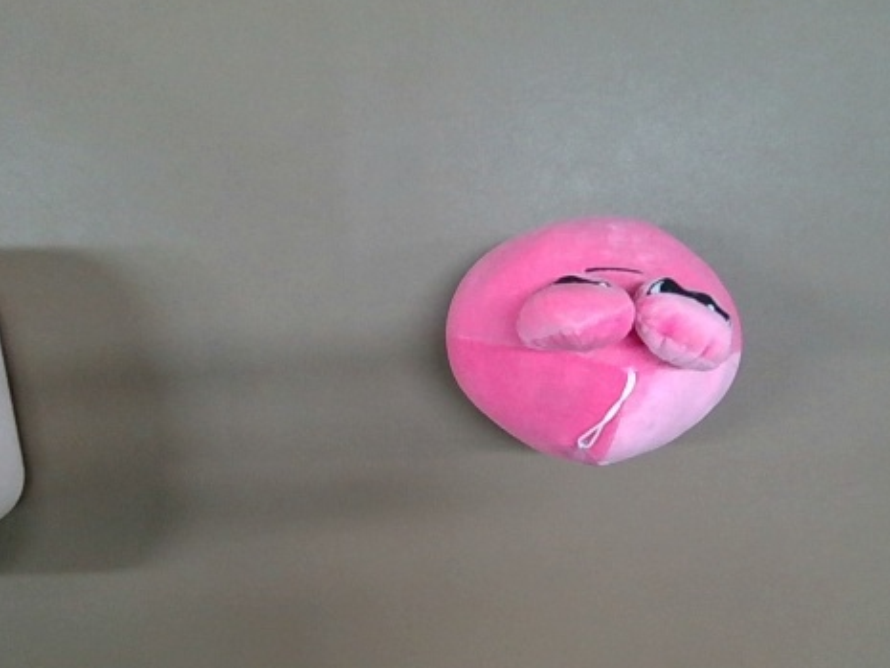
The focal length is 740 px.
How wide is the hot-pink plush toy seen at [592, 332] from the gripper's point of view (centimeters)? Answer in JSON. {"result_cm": 15.6}
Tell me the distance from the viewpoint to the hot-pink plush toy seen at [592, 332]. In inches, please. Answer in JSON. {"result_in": 14.2}
